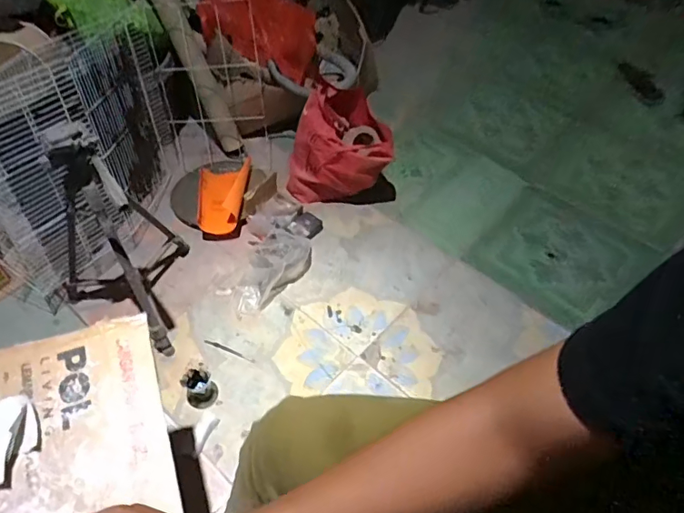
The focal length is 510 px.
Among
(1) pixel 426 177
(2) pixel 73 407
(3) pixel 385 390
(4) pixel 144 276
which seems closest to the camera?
(2) pixel 73 407

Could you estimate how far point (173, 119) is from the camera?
1459 mm

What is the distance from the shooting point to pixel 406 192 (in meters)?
1.56

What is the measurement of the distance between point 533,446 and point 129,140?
4.000 feet

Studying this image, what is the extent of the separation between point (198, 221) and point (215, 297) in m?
0.23

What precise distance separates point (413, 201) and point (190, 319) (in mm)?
748

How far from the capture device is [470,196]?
162.5cm

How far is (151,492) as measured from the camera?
0.58 meters

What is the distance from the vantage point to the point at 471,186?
1.64 meters

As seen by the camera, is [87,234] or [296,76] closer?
[87,234]

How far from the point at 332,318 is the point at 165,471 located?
680 millimetres

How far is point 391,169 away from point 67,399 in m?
1.12

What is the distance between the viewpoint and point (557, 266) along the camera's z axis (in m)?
1.42

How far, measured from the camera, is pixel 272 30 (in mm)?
1557

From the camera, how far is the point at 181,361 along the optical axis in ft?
3.75

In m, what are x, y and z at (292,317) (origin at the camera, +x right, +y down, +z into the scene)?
(-0.124, 0.153, 1.250)

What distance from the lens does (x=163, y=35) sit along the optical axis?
1.33m

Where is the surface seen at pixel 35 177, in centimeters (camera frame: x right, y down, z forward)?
(-64.9, -16.7, 102.7)

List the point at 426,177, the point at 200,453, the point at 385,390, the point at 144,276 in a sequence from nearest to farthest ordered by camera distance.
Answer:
the point at 200,453
the point at 385,390
the point at 144,276
the point at 426,177

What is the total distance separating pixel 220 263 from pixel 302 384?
15.64 inches

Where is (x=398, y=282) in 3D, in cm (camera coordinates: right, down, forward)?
(14.2, 6.9, 132.8)

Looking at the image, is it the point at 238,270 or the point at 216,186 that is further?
the point at 216,186

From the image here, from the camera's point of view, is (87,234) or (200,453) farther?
(87,234)
